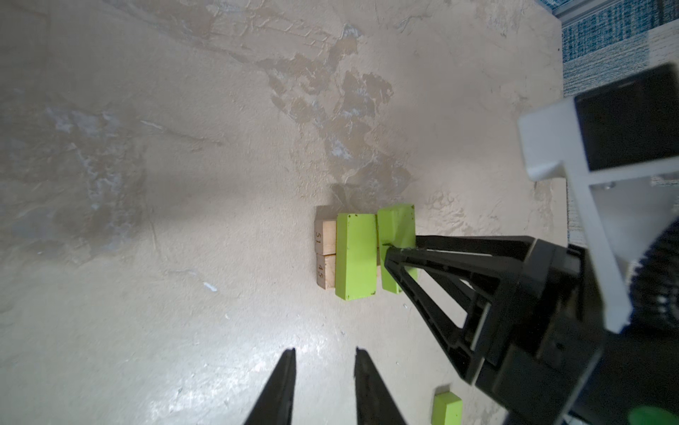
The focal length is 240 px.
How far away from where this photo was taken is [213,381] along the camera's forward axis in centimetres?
15.9

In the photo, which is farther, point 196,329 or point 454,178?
point 454,178

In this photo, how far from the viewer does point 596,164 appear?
96 millimetres

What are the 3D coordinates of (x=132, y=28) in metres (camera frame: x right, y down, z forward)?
(-0.112, -0.096, 0.138)

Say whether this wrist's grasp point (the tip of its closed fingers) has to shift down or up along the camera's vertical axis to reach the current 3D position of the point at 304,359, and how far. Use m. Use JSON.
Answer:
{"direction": "down", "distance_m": 0.065}

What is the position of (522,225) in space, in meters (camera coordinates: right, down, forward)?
(0.317, 0.030, 0.382)

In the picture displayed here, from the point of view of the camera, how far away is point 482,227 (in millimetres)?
322

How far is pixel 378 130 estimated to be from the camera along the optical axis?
0.23m

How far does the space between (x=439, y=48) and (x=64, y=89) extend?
32.9 cm

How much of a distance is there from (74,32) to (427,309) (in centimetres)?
25.0

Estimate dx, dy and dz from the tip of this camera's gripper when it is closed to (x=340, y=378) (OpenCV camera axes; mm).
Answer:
(14, 91, 114)

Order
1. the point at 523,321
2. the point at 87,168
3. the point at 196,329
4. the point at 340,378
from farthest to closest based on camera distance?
1. the point at 340,378
2. the point at 196,329
3. the point at 87,168
4. the point at 523,321

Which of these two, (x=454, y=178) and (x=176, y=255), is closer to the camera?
(x=176, y=255)

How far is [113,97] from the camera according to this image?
0.13 m

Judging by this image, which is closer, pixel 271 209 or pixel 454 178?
pixel 271 209

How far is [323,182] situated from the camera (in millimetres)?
200

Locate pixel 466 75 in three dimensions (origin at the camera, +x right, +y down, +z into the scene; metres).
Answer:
(0.180, -0.155, 0.303)

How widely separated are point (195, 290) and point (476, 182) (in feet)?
1.10

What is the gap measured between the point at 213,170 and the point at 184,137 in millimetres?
25

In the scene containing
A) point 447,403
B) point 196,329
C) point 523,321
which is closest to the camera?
point 523,321

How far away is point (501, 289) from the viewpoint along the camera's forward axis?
0.11 m

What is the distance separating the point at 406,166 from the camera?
0.25 metres

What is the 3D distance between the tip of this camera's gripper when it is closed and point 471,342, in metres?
0.09

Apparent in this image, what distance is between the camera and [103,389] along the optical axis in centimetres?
13.2

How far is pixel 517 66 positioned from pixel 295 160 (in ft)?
1.35

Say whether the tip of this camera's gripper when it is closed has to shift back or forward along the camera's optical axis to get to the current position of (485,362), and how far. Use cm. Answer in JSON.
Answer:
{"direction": "forward", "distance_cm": 2.4}

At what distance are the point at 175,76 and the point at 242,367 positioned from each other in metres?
0.19
